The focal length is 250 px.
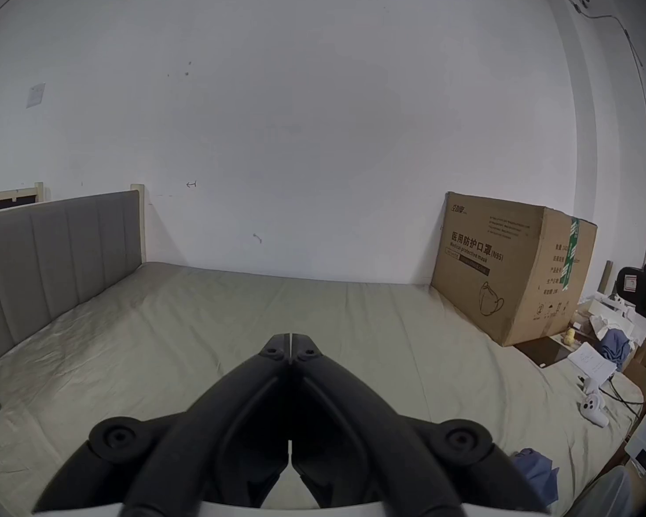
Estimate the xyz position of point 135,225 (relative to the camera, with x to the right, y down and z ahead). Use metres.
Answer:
(-0.858, -0.131, 0.928)

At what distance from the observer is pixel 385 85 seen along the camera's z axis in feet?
3.200

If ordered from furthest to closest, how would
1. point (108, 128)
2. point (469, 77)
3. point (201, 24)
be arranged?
point (469, 77) → point (108, 128) → point (201, 24)

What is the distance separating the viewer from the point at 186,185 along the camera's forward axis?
100.2 centimetres

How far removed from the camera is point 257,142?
992 mm

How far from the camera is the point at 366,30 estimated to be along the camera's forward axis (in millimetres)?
870

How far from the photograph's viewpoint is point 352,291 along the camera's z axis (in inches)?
43.33

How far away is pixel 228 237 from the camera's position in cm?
110.3

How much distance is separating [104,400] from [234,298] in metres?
0.588

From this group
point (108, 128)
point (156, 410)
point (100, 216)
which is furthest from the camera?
point (108, 128)

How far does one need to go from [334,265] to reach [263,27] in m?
1.228

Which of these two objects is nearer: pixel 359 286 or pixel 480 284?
pixel 480 284

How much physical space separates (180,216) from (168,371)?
31.69 inches

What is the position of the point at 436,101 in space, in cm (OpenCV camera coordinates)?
(60.6, -76.9, 102.4)

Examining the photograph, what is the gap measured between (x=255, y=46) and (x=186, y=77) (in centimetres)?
36.3

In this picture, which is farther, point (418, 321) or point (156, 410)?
point (418, 321)

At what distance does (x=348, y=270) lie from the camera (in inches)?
48.45

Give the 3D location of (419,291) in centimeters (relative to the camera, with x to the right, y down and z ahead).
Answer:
(47.3, 16.9, 117.4)

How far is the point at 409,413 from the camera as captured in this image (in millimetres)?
473

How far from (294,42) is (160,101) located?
0.707 metres

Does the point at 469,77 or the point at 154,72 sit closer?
the point at 154,72

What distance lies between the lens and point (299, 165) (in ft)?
3.442

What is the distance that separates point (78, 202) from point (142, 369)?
0.590 metres
